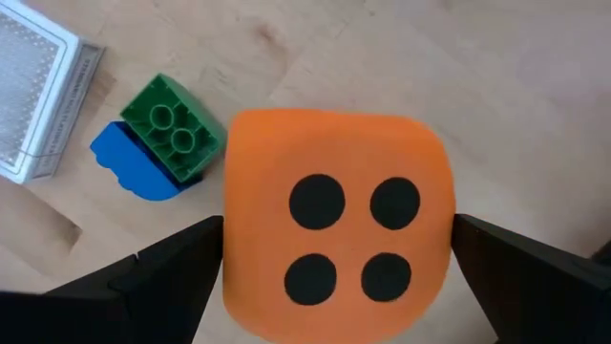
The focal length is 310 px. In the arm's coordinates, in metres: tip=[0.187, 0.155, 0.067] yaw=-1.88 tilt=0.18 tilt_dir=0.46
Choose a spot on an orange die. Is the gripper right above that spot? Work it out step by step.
Orange die: at (336, 234)
Going straight down, the gripper lands at: (336, 225)
Gap right in the picture ~ 0.001 m
Gap up in the picture ~ 0.007 m, ignoring height (the point only appears below the landing spot because of the viewpoint)
Picture right, in the arm's axes = (cos(yaw), sin(yaw)) = (cos(-1.88), sin(-1.88)) = (-0.304, -0.953)
Picture up, in the arm's axes = (-sin(yaw), cos(yaw)) = (0.953, -0.304)
Move = gap right * picture right + gap up * picture up = 0.001 * (-0.304, -0.953) + 0.007 * (0.953, -0.304) = (0.006, -0.003) m
Target = tip + move = (0.187, 0.155) + (0.006, -0.003) = (0.193, 0.152) m
Distance to move = sqrt(0.006**2 + (-0.003)**2) = 0.007 m
Lined up (within 0.02 m)? 0.007 < 0.02, so yes
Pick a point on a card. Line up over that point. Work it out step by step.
Card: at (33, 96)
Going straight down, the gripper lands at: (336, 225)
Gap right in the picture ~ -0.159 m
Gap up in the picture ~ 0.046 m
Picture right, in the arm's axes = (cos(yaw), sin(yaw)) = (cos(-1.88), sin(-1.88)) = (-0.304, -0.953)
Picture up, in the arm's axes = (-sin(yaw), cos(yaw)) = (0.953, -0.304)
Move = gap right * picture right + gap up * picture up = -0.159 * (-0.304, -0.953) + 0.046 * (0.953, -0.304) = (0.092, 0.138) m
Target = tip + move = (0.187, 0.155) + (0.092, 0.138) = (0.279, 0.293) m
Distance to move = sqrt(0.092**2 + 0.138**2) = 0.166 m
Lined up to begin with (within 0.02 m)? 0.166 >= 0.02, so no
